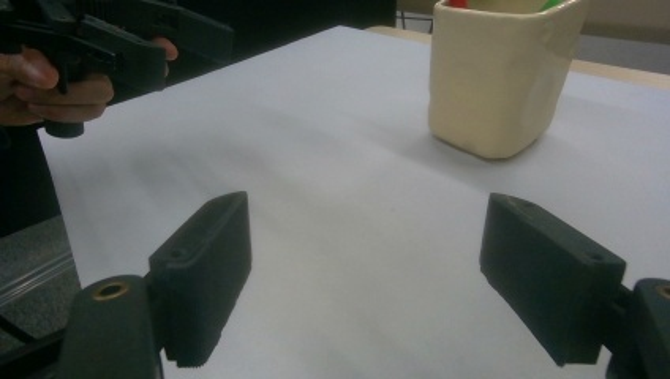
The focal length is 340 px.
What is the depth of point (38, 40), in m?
0.16
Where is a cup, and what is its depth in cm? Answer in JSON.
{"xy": [503, 45], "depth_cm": 21.8}
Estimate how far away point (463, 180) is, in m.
0.27
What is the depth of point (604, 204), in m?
0.23
